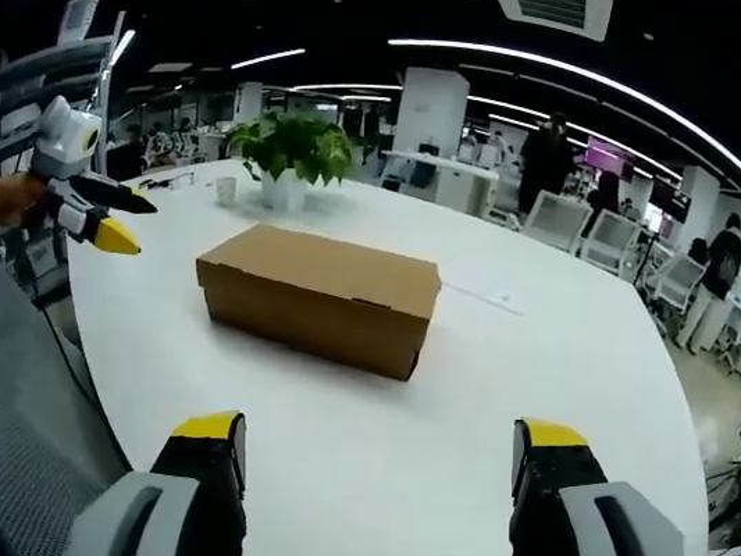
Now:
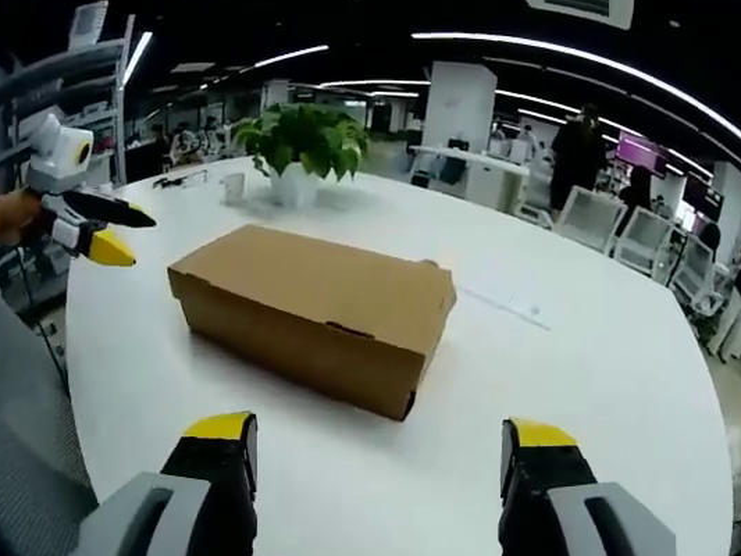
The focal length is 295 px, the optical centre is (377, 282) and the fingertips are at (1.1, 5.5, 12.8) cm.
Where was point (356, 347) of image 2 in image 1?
[372, 319]
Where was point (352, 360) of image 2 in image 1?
[369, 329]
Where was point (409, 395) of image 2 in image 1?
[414, 355]
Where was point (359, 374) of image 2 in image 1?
[373, 341]
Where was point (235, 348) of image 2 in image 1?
[259, 331]
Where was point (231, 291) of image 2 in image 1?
[266, 277]
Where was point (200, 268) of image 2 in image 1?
[230, 259]
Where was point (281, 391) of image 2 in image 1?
[304, 364]
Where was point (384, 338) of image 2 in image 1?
[398, 308]
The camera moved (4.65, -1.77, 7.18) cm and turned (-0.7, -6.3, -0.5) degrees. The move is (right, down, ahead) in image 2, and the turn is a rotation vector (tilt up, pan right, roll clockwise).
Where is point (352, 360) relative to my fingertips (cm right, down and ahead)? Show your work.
Match in image 1: (369, 329)
Lens distortion: small
Without the rotation = (369, 329) rotated by (0.7, 6.3, 0.5) degrees = (401, 326)
Shift in x = 401 - 352 = 49 px
Pixels from centre = 401 - 377 = 24 px
Depth = (focal length × move right - pixels from centre × move ahead) / shift = (295 × 4.65 - 24 × 7.18) / 49 = (1371.75 - 172.32) / 49 = 1199.43 / 49 = 24.5 cm
Right of the camera ≈ -2.2 cm
Down from the camera ≈ 6.7 cm
Offset = (right, down, depth) - fingertips = (-2.2, 6.7, 24.5) - (1.1, 5.5, 12.8) = (-3.3, 1.2, 11.7) cm
Between the fingers? no
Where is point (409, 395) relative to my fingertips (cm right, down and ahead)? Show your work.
Match in image 1: (414, 355)
Lens distortion: small
Without the rotation = (414, 355) rotated by (0.7, 6.3, 0.5) degrees = (447, 353)
Shift in y = 353 - 395 = -42 px
Pixels from centre = 353 - 282 = 71 px
Depth = (focal length × move down - pixels from centre × move ahead) / shift = (295 × (-1.77) - 71 × 7.18) / (-42) = (-522.15 - 509.78) / (-42) = -1031.93 / (-42) = 24.6 cm
Right of the camera ≈ 2.8 cm
Down from the camera ≈ 9.9 cm
Offset = (right, down, depth) - fingertips = (2.8, 9.9, 24.6) - (1.1, 5.5, 12.8) = (1.7, 4.4, 11.8) cm
Between the fingers? no
